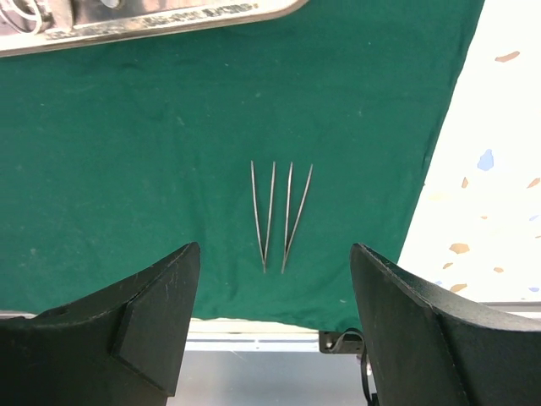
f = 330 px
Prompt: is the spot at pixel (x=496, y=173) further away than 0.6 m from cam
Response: no

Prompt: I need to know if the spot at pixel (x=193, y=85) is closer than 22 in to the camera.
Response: yes

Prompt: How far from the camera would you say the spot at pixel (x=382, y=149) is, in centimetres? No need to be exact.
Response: 25

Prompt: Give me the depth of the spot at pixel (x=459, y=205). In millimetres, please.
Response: 280

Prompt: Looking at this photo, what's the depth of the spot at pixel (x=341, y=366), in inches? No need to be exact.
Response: 19

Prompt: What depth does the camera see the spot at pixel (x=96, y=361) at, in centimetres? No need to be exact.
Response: 6

